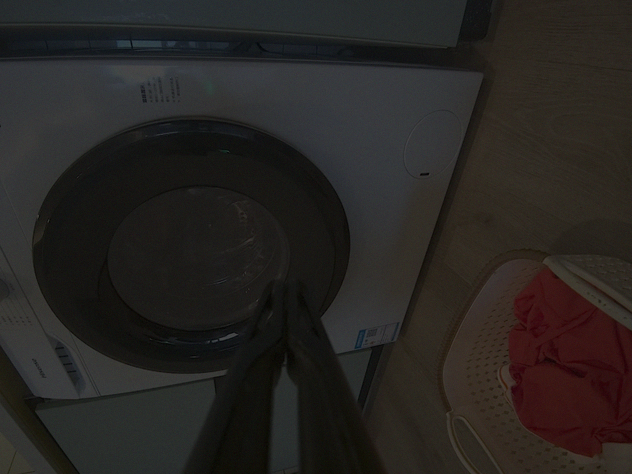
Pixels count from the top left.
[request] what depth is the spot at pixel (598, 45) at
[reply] 0.414 m
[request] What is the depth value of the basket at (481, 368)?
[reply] 0.516 m
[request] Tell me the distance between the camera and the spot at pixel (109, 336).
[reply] 0.526 m
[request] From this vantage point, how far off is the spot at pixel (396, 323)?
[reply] 0.808 m
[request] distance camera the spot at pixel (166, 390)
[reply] 0.676 m
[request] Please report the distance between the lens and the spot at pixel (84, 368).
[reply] 0.569 m
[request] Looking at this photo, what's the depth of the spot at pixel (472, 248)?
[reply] 0.631 m
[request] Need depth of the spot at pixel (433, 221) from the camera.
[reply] 0.671 m
